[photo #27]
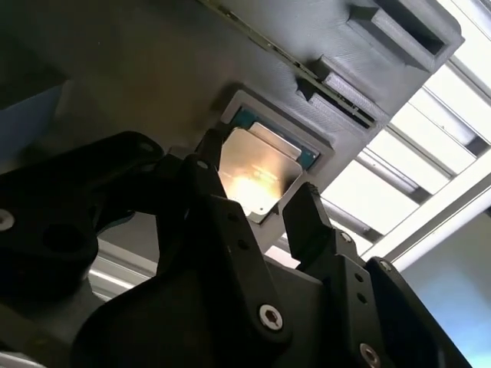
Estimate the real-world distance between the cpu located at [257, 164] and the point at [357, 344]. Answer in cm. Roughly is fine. Just about 10 cm.
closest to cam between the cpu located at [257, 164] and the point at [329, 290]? The point at [329, 290] is closest.
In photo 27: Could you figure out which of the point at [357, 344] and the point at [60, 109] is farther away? The point at [60, 109] is further.
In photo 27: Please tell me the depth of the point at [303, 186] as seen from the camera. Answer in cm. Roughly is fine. Approximately 15 cm.
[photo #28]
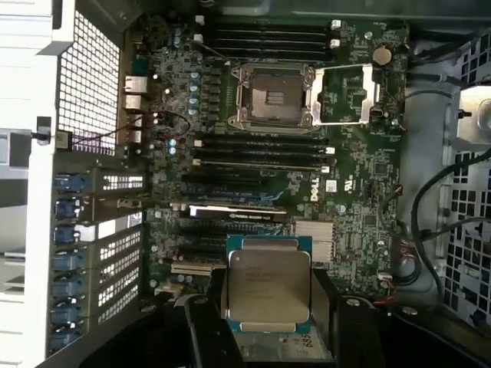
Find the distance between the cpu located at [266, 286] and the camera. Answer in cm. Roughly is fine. The camera is 16 cm from the cpu located at [266, 286].
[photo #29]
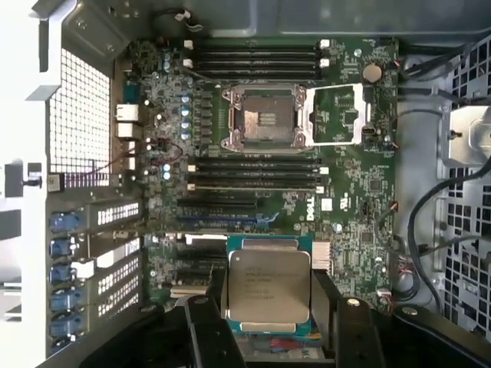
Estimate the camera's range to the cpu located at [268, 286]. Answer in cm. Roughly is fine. I'd say 16 cm.
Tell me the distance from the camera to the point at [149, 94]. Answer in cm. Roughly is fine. It's about 34 cm away.
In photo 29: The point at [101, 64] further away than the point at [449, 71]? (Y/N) N
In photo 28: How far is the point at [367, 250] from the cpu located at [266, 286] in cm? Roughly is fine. Estimated: 22 cm.
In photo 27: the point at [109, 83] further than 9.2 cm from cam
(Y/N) Y
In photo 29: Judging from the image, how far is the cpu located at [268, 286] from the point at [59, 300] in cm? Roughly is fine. The distance is about 17 cm.
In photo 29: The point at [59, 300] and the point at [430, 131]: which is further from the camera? The point at [430, 131] is further.
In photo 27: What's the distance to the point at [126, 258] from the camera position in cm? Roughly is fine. Roughly 21 cm.
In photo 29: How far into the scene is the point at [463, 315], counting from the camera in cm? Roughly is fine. The point at [463, 315] sits about 31 cm away.
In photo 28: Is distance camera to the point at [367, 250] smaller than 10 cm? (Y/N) N
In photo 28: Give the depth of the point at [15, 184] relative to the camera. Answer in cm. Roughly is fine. 33 cm or so.
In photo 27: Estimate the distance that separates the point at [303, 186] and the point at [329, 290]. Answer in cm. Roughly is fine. It's about 7 cm.
